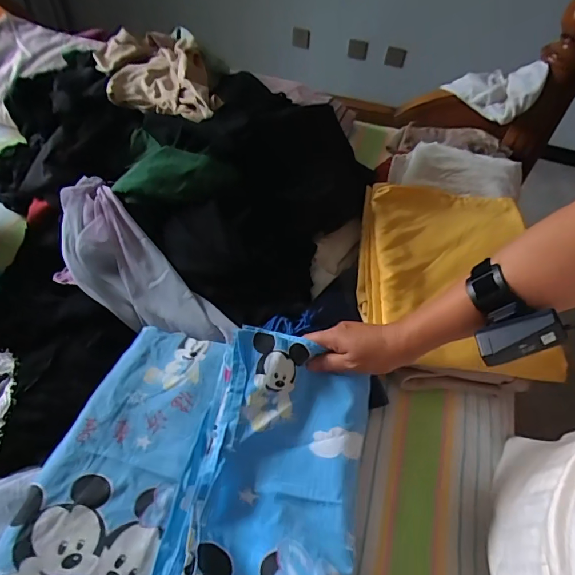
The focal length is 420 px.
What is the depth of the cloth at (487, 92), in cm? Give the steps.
Edges: (439, 88), (549, 68)
Real size ≈ 27.9 cm
Size in pixels = sqrt((549 - 439)^2 + (88 - 68)^2) = 112 px
Distance from the camera = focal length * real size / size in pixels = 420 * 27.9 / 112 = 104.6 cm
